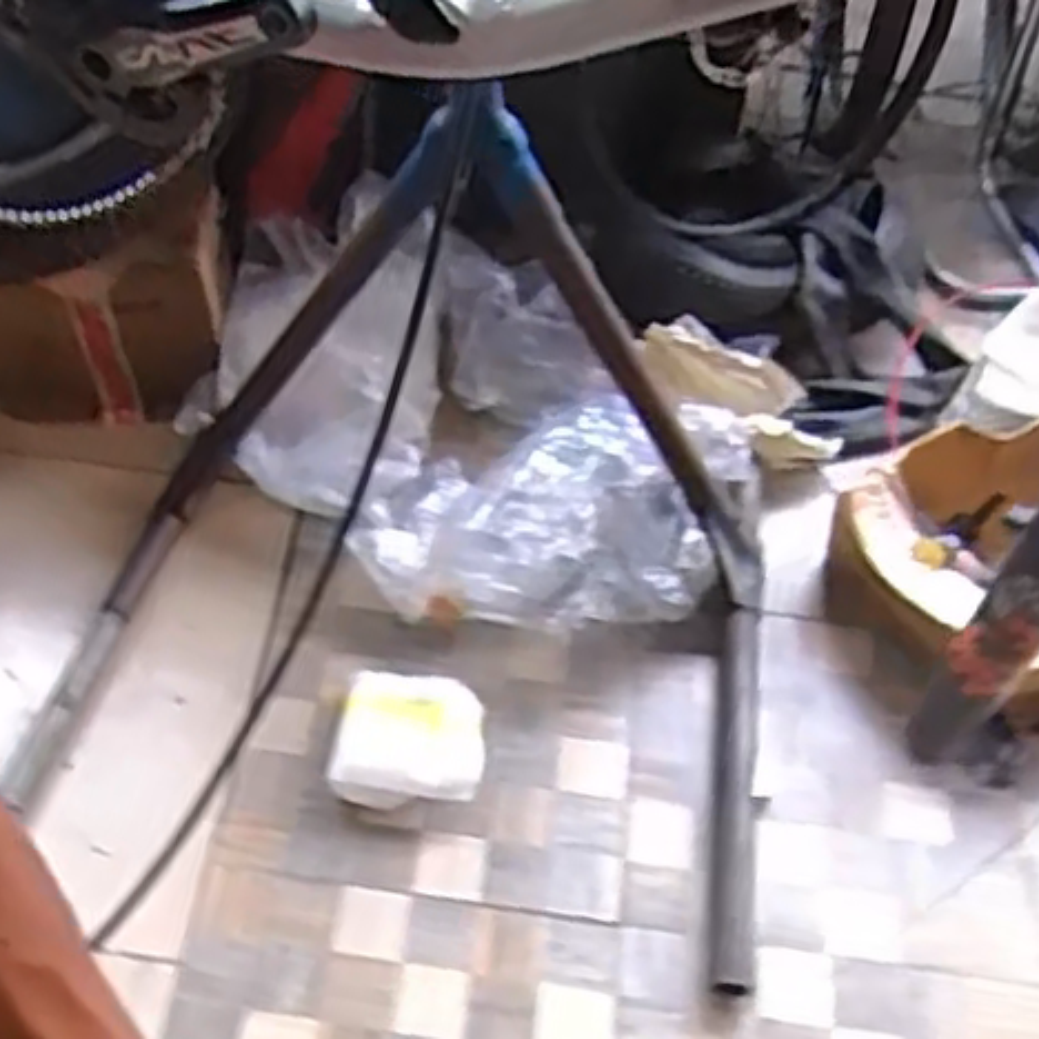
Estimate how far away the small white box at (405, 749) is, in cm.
141.8
